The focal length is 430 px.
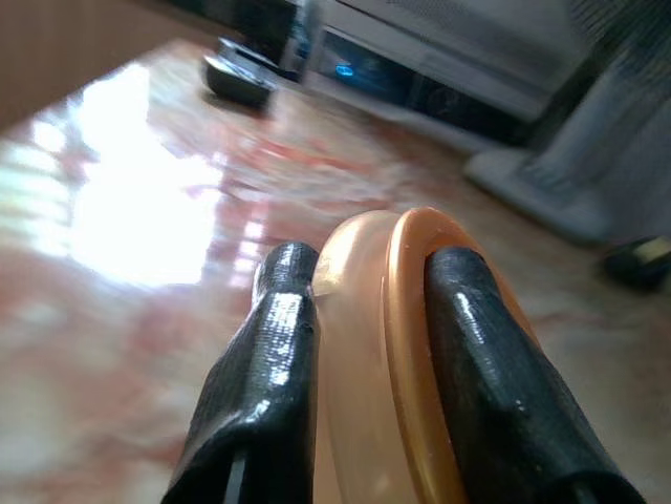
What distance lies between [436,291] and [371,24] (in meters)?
0.892

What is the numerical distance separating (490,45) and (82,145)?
0.820m

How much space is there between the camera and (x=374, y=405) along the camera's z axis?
73 millimetres

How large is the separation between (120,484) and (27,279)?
111 millimetres

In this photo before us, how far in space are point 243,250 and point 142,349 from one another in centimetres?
10.9

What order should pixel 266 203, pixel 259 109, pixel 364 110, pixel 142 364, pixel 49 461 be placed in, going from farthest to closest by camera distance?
pixel 364 110
pixel 259 109
pixel 266 203
pixel 142 364
pixel 49 461

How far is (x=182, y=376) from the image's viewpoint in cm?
19.2

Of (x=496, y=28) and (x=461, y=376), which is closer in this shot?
(x=461, y=376)

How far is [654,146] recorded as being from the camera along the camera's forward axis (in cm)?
79.4

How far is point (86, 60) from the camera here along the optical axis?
0.883 m

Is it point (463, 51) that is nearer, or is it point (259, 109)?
point (259, 109)

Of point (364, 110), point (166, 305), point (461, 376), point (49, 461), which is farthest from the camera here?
point (364, 110)

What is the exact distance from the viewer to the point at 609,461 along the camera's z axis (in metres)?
0.056

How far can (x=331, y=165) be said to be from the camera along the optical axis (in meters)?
0.490

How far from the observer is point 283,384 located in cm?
5.9

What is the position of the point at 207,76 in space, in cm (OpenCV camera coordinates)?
(-16.3, -21.8, 52.9)

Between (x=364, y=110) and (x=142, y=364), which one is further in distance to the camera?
(x=364, y=110)

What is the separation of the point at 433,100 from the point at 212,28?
1.603 feet

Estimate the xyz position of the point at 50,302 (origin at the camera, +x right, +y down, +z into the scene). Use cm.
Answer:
(-13.2, 2.4, 19.5)

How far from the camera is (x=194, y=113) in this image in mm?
463

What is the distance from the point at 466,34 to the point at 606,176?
1.330 ft

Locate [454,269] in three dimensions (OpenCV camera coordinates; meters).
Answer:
(0.022, 0.003, 0.081)

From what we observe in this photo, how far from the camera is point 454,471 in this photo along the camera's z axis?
62 mm
